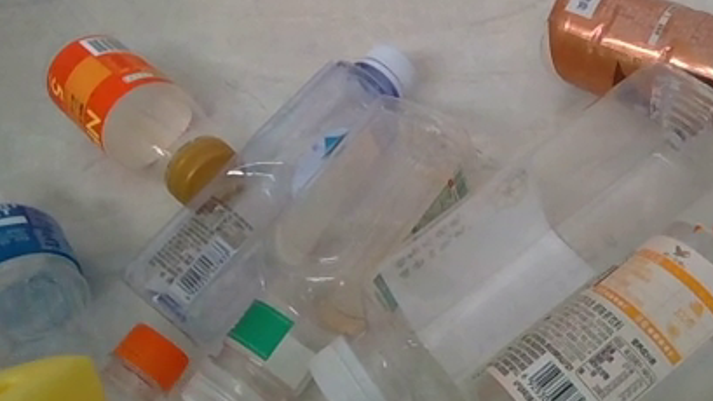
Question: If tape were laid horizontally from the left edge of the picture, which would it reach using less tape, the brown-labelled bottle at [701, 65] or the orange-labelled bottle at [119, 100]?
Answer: the orange-labelled bottle

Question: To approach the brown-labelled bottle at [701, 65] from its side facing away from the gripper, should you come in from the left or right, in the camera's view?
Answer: right

